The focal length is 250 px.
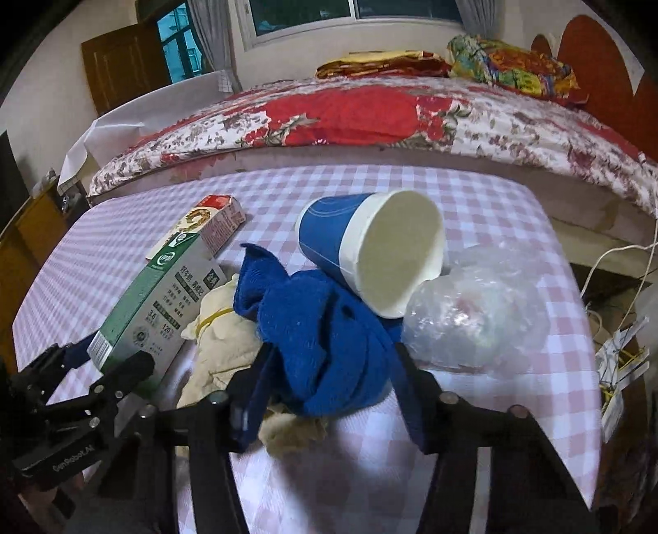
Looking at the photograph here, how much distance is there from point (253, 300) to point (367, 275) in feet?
0.20

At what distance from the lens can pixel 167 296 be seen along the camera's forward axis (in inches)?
6.01

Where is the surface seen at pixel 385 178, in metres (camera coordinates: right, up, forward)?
(0.064, 0.126, 0.281)

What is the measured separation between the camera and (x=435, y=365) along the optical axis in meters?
0.13

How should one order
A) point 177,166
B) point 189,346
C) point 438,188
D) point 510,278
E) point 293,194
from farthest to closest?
point 177,166
point 293,194
point 438,188
point 189,346
point 510,278

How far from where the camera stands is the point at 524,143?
0.766 ft

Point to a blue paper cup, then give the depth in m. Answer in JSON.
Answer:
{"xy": [370, 255], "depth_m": 0.113}

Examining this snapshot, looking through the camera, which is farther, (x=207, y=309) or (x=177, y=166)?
(x=177, y=166)

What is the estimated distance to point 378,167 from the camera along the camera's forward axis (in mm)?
303

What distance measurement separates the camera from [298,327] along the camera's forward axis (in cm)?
10.9

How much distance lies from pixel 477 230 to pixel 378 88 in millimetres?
339

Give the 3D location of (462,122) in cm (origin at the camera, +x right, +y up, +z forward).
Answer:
(17.9, 22.0, 26.1)

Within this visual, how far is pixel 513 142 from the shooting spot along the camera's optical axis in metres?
0.24

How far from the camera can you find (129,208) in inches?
16.16

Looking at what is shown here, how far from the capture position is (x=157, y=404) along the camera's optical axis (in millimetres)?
139

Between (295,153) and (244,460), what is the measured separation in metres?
0.39

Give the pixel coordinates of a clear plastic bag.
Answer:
(473, 316)

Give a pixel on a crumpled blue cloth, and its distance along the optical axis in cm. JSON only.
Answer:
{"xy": [325, 329], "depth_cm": 11.4}

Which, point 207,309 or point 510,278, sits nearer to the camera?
point 510,278

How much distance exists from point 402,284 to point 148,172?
0.62 metres
